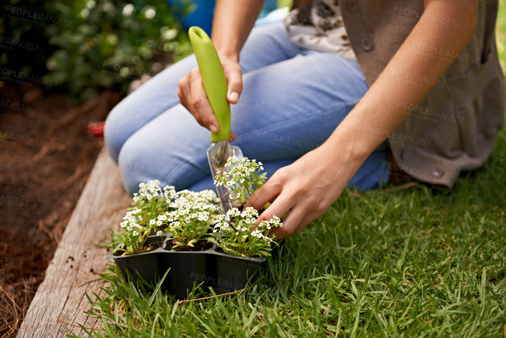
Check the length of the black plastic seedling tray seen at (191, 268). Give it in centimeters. 18.8
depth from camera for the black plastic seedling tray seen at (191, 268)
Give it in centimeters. 62.7
